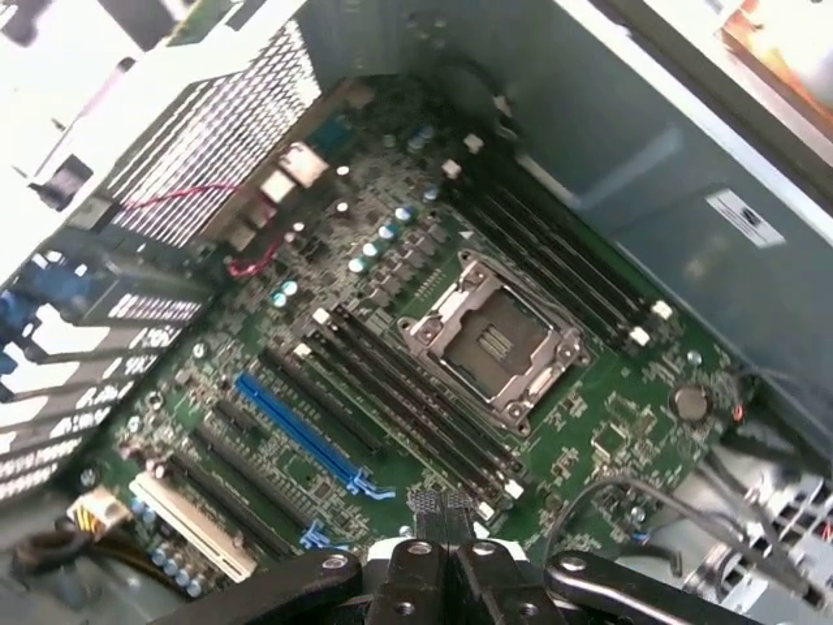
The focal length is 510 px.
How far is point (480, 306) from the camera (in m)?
0.31
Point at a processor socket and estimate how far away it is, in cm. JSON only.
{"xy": [484, 335], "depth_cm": 31.1}
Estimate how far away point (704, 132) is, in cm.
16.8
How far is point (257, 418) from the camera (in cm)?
30.9
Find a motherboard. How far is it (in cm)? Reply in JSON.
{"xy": [435, 332], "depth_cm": 30.7}
